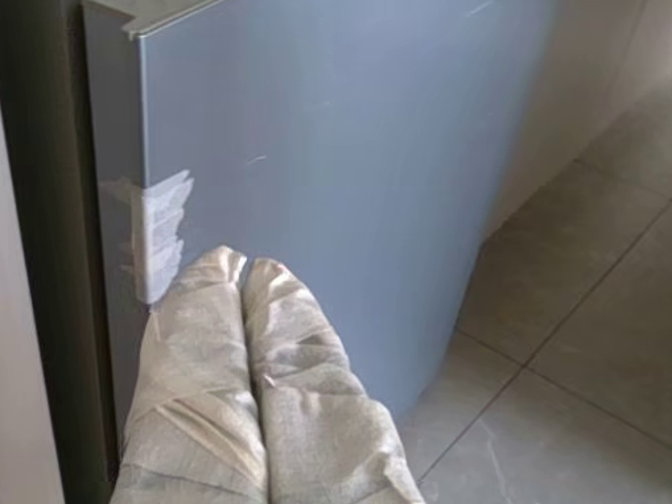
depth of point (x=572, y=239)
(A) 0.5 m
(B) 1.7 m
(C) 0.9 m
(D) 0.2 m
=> B
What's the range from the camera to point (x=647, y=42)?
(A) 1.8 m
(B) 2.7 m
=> A
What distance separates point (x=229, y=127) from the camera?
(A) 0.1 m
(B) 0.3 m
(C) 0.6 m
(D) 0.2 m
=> C
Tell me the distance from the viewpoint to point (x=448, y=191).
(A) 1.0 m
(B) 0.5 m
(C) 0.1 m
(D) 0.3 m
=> A
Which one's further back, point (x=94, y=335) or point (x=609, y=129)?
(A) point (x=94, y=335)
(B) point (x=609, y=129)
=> B
